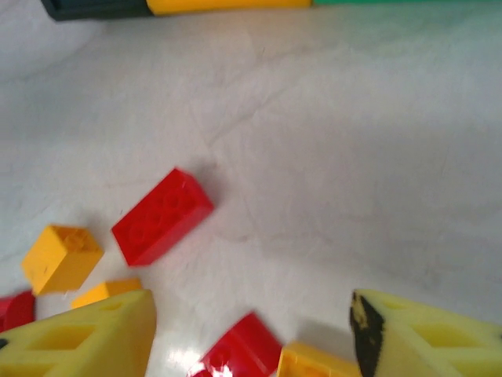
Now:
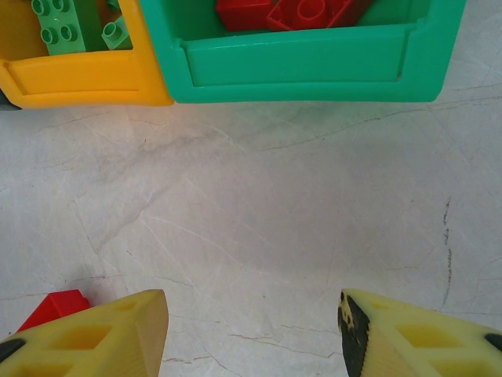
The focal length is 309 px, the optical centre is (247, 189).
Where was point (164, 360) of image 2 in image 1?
[271, 237]
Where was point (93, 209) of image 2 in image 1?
[208, 109]
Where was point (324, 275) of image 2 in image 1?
[439, 166]
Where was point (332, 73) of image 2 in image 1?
out of view
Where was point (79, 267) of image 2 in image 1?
[191, 158]
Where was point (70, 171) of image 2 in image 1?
[185, 77]
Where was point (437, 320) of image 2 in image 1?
on the gripper
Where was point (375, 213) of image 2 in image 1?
[498, 112]
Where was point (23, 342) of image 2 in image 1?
on the gripper
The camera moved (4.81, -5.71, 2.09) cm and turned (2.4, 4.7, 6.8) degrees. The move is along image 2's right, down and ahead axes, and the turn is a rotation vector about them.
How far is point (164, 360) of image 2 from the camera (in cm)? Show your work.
Match in image 1: (271, 237)
Lens distortion: small
Without the rotation = (271, 237) rotated by (-2.4, -4.7, -6.8) degrees = (252, 248)
Parallax in y = 248 - 360 = -112 px
Pixels from centre = 248 - 189 = 59 px
Depth = (focal length * move down - pixels from centre * move ahead) / parallax = (309 * (-5.71) - 59 * 2.09) / (-112) = (-1764.39 - 123.31) / (-112) = -1887.7 / (-112) = 16.9 cm
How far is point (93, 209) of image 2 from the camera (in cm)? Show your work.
Match in image 1: (208, 109)
Lens distortion: small
Without the rotation = (208, 109) rotated by (-2.4, -4.7, -6.8) degrees = (174, 128)
Parallax in x = 174 - 93 = 81 px
Pixels from centre = 174 - 247 = -73 px
Depth = (focal length * move right - pixels from centre * move ahead) / parallax = (309 * 4.81 - (-73) * 2.09) / 81 = (1486.29 - (-152.57)) / 81 = 1638.86 / 81 = 20.2 cm
